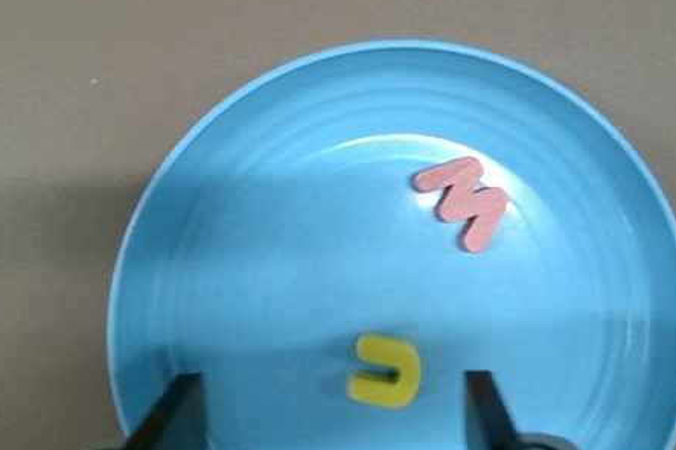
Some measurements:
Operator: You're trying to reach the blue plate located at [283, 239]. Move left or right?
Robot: left
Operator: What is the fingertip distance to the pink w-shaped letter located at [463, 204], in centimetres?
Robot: 8.1
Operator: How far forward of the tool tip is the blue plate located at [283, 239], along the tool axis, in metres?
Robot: 0.052
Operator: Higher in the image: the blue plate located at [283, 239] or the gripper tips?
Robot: the blue plate located at [283, 239]
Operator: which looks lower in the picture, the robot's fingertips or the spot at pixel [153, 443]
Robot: the spot at pixel [153, 443]
